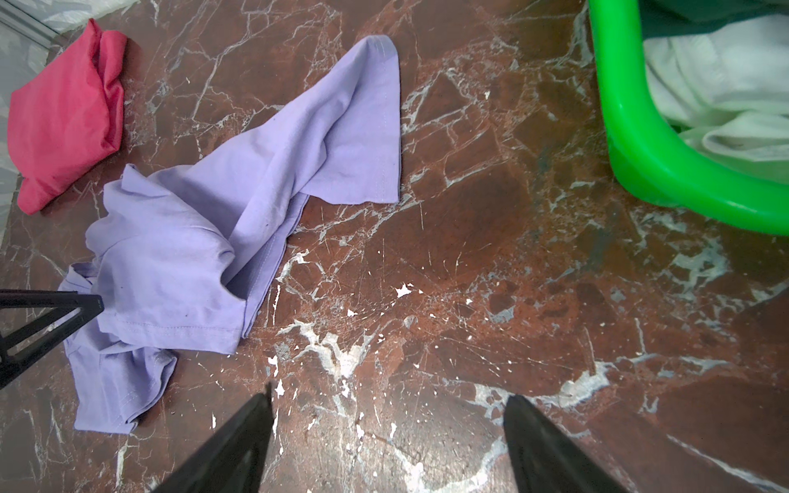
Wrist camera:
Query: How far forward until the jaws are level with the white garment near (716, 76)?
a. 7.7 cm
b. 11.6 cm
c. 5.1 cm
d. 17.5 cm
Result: b
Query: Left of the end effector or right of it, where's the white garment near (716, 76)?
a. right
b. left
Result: a
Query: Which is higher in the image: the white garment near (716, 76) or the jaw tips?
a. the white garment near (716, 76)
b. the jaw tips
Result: a
